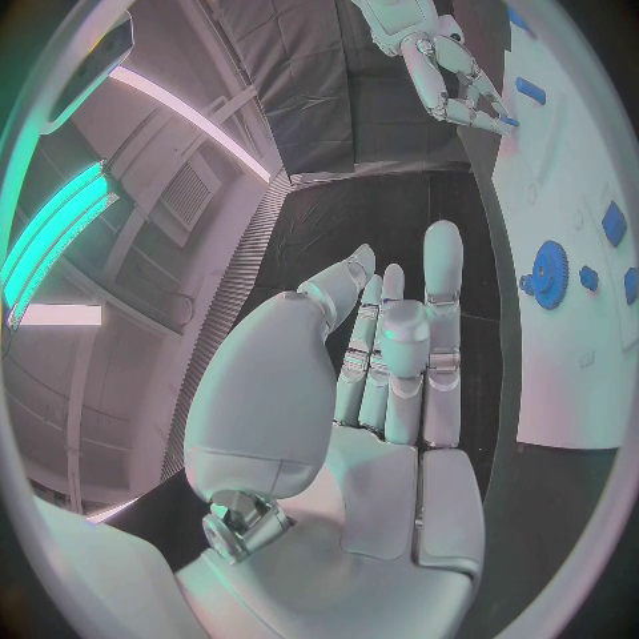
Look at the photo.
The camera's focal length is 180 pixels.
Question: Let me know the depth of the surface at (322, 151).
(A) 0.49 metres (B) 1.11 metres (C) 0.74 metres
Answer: (B)

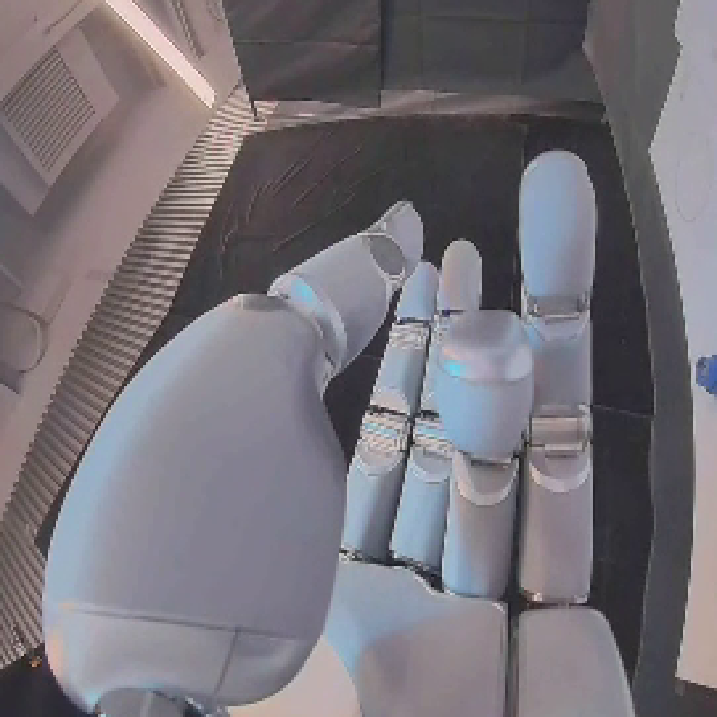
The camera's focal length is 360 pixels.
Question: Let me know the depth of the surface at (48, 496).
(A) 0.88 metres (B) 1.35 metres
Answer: (A)

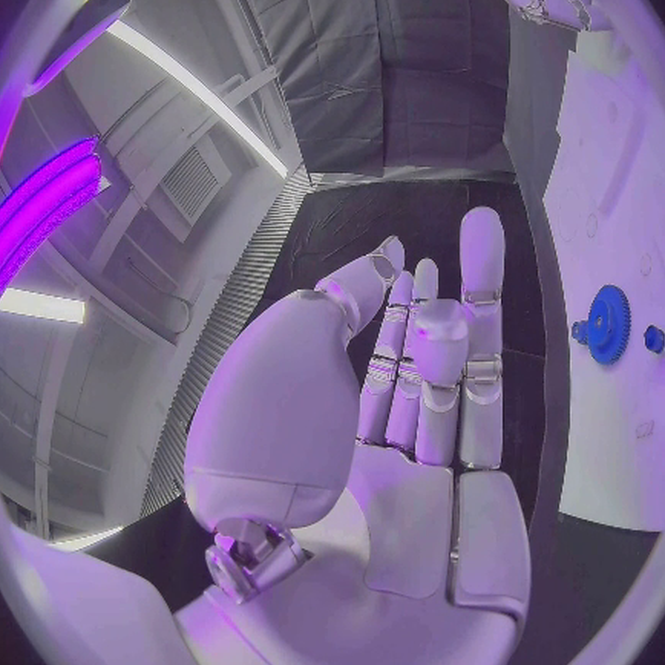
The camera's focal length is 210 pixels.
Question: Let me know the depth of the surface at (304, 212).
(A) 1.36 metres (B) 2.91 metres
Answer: (A)

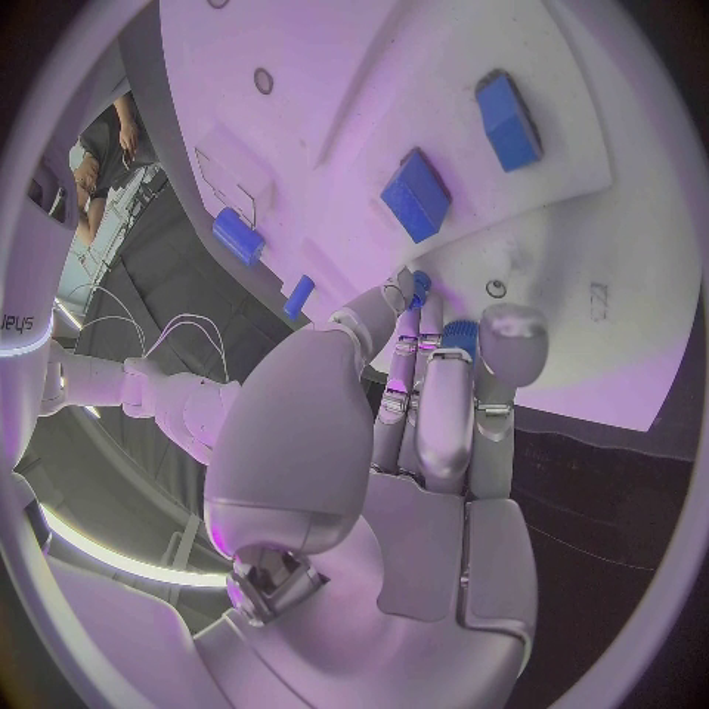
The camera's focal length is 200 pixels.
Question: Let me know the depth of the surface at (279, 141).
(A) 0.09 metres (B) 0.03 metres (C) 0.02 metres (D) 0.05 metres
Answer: (A)

